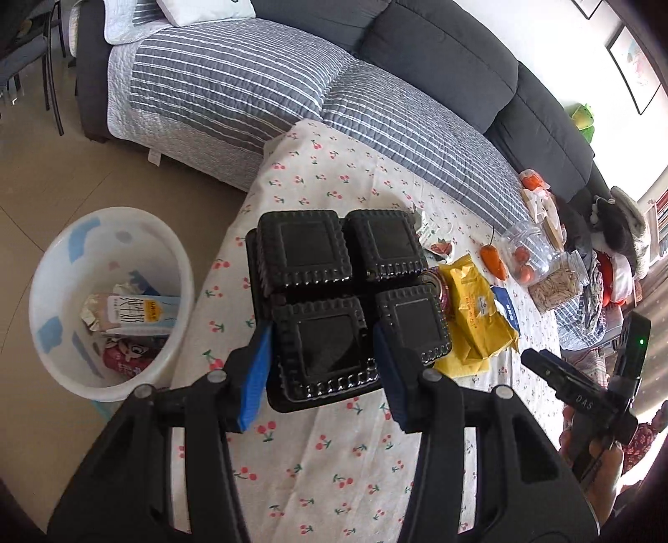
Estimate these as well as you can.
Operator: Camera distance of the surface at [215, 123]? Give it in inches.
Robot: Roughly 16.3 inches.
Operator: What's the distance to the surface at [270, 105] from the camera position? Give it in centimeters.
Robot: Roughly 38.2 centimeters.
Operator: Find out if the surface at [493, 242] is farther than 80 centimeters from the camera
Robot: Nope.
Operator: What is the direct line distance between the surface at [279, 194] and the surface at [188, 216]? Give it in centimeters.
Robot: Roughly 39.7 centimeters.
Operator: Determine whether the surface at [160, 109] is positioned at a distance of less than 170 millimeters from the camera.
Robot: Nope.
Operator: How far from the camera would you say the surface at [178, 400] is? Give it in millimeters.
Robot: Roughly 65 millimeters.
